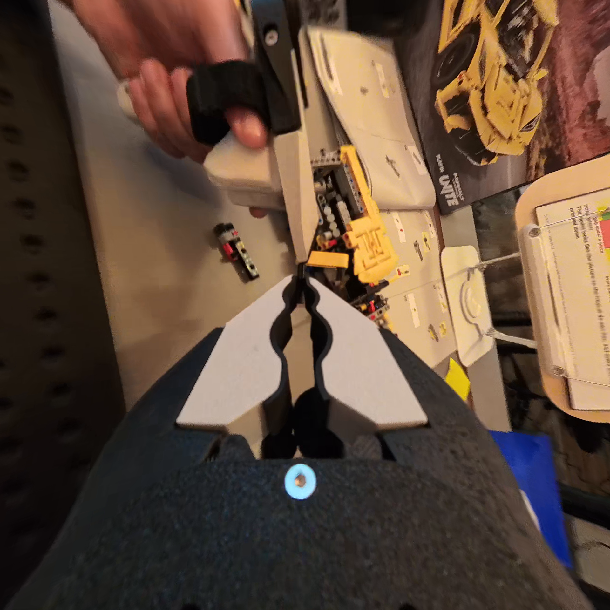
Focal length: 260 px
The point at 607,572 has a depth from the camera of 297.1 cm.
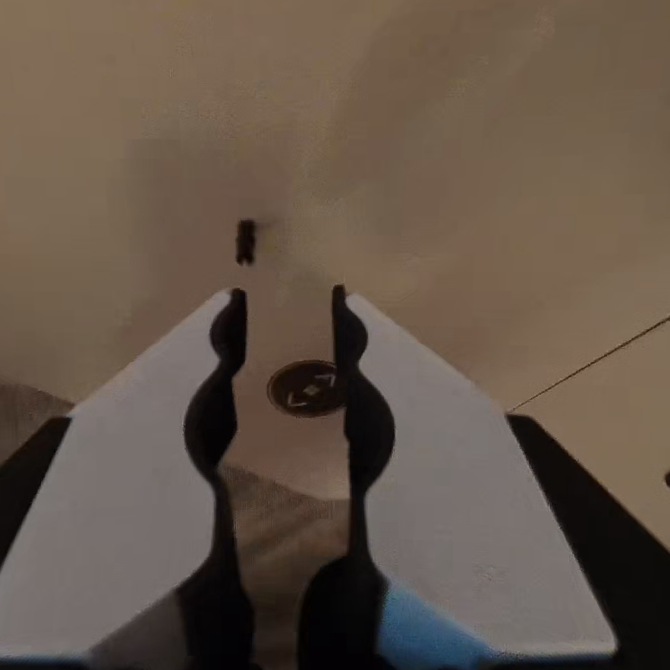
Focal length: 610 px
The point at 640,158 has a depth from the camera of 18.0 cm.
